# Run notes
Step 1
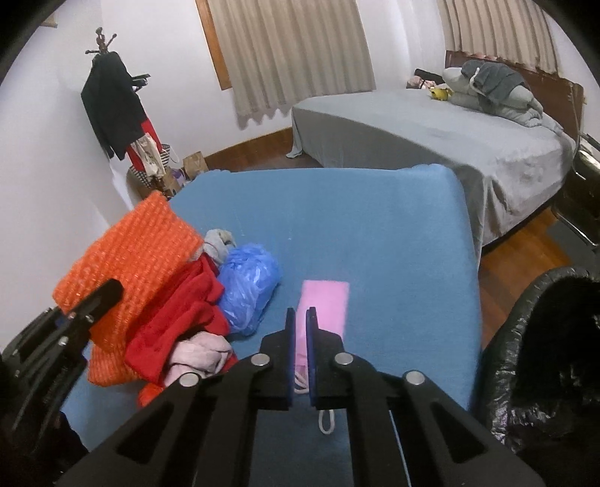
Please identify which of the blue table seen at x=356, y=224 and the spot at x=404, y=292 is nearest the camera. The spot at x=404, y=292, it seems.
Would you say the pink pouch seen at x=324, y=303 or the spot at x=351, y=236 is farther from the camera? The spot at x=351, y=236 is deeper.
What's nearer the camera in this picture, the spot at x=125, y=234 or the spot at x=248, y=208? The spot at x=125, y=234 is in front.
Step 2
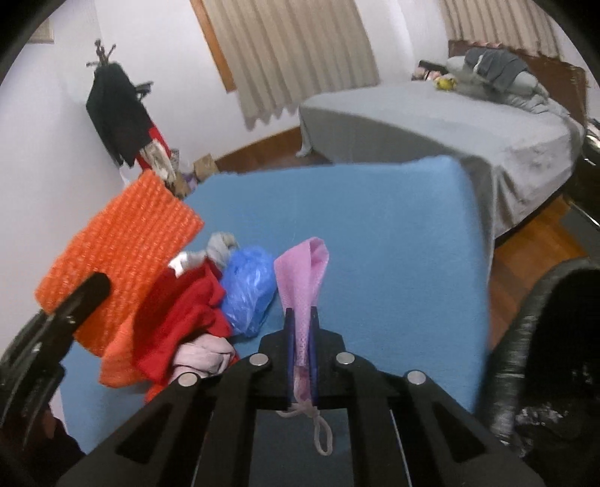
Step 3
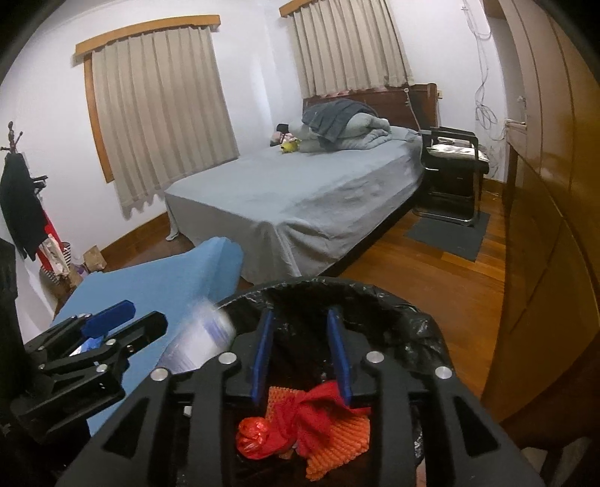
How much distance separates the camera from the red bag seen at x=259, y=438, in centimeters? It's about 25.7 cm away.
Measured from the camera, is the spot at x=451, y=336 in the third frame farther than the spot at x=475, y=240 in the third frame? no
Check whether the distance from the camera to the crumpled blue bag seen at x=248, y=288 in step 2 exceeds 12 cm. yes
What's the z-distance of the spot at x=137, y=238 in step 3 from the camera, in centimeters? Looks like 212.2 cm.
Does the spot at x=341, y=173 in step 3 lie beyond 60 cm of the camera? yes
